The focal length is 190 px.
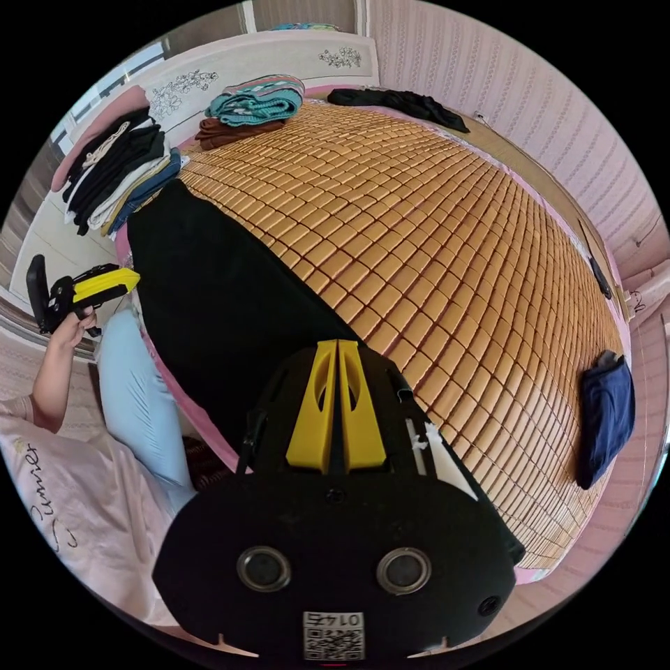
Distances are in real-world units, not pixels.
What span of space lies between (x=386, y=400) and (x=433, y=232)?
0.28 metres

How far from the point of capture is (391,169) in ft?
0.92

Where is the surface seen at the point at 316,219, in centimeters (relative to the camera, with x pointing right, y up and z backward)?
(-2.9, 17.0, -24.1)

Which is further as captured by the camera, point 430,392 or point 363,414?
point 430,392

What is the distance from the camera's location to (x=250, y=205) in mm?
251

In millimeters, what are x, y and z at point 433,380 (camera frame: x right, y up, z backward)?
(104, -42, -195)

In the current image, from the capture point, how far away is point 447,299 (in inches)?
8.47

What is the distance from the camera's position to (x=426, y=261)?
228 millimetres

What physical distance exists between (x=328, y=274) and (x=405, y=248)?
110 millimetres

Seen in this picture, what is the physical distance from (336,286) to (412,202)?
209 mm

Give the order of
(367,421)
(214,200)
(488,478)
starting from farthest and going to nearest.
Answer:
1. (214,200)
2. (488,478)
3. (367,421)

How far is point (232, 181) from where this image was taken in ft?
0.89

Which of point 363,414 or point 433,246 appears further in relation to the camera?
point 433,246

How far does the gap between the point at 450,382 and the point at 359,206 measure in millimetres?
268

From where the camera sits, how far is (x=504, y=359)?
196mm

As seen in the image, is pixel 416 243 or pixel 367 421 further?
pixel 416 243

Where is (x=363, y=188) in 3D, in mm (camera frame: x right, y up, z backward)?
(43, 251, -262)

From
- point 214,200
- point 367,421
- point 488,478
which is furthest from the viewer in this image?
point 214,200

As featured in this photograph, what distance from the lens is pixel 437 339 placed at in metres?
0.20

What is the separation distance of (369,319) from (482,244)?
23.9 centimetres

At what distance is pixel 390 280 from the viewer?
0.22 m

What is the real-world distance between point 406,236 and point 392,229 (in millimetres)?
22

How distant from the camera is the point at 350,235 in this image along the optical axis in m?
0.23
